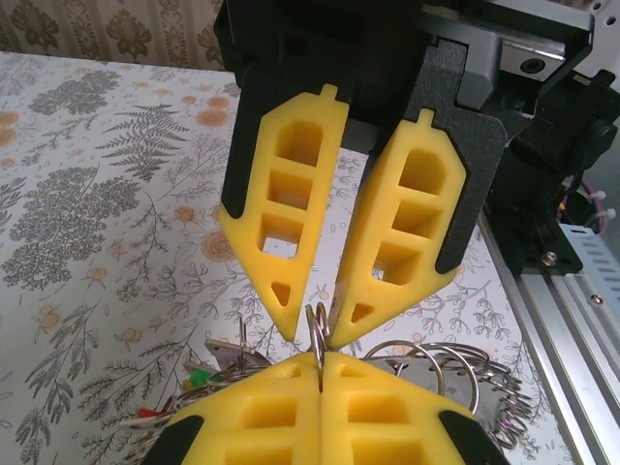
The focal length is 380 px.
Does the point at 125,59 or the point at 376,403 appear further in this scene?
the point at 125,59

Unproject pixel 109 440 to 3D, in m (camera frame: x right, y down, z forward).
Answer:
(-0.125, 0.128, 0.230)

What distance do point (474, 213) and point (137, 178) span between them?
1.241 ft

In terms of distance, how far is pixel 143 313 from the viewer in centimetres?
29.0

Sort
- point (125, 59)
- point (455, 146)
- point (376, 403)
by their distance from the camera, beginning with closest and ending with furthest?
point (376, 403) < point (455, 146) < point (125, 59)

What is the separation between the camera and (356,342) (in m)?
0.29

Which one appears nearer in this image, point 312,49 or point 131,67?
point 312,49

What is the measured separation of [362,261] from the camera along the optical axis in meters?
0.10

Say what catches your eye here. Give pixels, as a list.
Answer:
- green tag (199, 372)

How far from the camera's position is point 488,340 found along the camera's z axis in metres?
0.30

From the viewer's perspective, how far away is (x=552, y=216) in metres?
0.39

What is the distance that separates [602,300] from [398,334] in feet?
0.65

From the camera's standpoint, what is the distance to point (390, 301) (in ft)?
0.32

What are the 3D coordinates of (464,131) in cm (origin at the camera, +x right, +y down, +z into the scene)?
(3.7, -2.5, 9.3)

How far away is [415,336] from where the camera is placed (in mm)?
298

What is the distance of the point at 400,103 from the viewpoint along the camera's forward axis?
4.08 inches

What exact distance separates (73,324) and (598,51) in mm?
445

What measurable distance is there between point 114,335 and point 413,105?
0.27m
